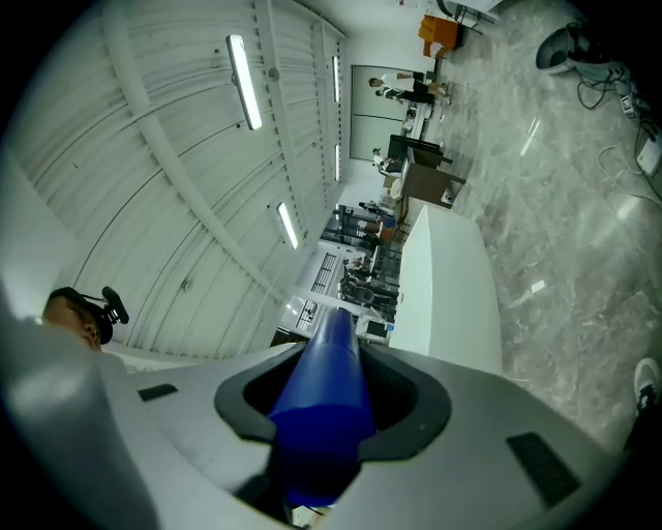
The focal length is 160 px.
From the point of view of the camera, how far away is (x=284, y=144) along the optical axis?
2300 mm

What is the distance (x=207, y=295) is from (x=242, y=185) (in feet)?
5.38

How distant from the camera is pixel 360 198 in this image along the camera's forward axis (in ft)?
17.98

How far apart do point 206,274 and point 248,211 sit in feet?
3.75

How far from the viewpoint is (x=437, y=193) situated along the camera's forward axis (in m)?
1.74

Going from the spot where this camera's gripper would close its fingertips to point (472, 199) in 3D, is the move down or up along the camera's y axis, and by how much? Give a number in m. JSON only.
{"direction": "up", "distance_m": 0.798}

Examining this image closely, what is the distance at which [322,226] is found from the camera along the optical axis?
191.24 inches

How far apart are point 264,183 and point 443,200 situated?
2809 millimetres

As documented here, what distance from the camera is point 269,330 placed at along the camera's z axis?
3.61 metres

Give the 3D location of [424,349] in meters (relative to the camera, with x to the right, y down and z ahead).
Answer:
(0.487, 0.444, 0.718)

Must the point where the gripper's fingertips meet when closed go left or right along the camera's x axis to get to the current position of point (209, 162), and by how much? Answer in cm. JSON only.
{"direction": "left", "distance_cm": 143.6}

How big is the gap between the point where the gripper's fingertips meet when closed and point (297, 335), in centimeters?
456.3

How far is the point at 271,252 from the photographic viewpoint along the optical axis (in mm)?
3110

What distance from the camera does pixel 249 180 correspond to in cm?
202.4

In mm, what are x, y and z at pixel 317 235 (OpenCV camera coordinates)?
(-528, -980, 4791)

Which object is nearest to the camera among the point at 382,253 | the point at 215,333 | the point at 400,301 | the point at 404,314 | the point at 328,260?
the point at 404,314

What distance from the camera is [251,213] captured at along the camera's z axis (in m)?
2.29

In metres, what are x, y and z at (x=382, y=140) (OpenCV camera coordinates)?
(1.587, -4.179, 4.211)

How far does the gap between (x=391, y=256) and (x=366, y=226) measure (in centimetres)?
160.2

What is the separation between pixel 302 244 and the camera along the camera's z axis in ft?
14.53

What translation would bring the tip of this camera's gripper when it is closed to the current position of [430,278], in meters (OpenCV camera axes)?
(0.631, 0.024, 0.808)

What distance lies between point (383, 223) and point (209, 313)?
4.46 m

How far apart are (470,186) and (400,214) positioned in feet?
12.74

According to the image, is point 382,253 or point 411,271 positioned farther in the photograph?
point 382,253

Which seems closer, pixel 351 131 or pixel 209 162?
pixel 209 162

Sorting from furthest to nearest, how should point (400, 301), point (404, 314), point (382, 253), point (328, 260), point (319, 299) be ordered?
point (328, 260) → point (382, 253) → point (319, 299) → point (400, 301) → point (404, 314)

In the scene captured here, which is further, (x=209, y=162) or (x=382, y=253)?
(x=382, y=253)
